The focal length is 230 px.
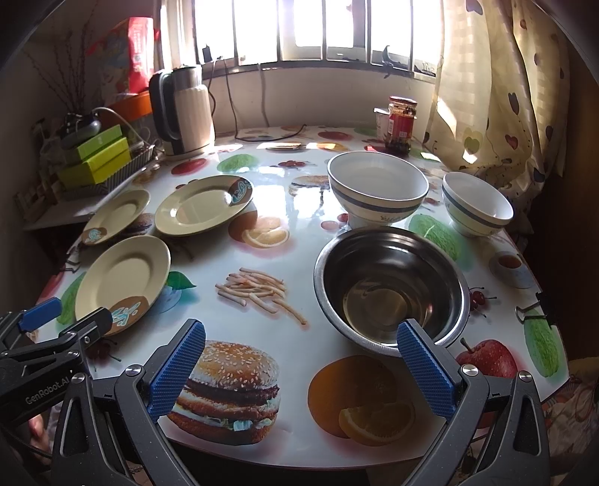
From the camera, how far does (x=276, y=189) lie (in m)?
0.34

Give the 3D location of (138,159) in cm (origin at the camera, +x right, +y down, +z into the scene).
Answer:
(-44.2, -26.1, 47.8)

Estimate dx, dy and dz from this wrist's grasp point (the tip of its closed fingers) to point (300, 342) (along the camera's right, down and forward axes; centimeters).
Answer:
(0.0, 3.2, 4.0)

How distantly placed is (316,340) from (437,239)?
0.640ft

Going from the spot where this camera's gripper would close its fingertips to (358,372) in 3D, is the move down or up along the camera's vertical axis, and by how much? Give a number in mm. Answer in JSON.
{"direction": "down", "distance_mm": 51}

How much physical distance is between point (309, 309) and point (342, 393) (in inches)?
3.01

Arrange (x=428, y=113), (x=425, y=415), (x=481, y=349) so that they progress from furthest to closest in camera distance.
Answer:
1. (x=428, y=113)
2. (x=481, y=349)
3. (x=425, y=415)

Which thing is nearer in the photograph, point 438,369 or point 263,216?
point 438,369

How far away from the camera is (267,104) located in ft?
2.05

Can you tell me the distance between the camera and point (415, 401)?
0.13 m

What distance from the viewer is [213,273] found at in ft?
0.73

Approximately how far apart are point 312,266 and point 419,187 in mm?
146

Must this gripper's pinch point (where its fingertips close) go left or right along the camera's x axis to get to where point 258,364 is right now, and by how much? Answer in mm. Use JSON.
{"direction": "left", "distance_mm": 32}

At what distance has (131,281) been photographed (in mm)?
211

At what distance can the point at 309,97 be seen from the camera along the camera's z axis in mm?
600

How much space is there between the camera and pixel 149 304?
0.18 metres

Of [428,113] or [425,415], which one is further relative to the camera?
[428,113]

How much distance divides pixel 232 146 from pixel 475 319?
58.5cm

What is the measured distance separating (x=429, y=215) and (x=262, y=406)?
30.4 cm

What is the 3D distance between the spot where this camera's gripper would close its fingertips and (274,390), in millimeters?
65

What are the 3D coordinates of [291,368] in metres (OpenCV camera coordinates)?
(-0.006, 0.084, 0.154)

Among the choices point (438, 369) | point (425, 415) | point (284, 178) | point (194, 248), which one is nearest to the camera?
point (438, 369)

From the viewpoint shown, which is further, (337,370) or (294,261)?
(294,261)

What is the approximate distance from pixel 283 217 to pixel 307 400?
0.21 m

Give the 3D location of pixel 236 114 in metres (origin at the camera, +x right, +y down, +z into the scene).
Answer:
(-0.212, -0.468, 0.647)

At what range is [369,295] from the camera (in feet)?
0.64

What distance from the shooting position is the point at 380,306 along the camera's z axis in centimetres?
18.8
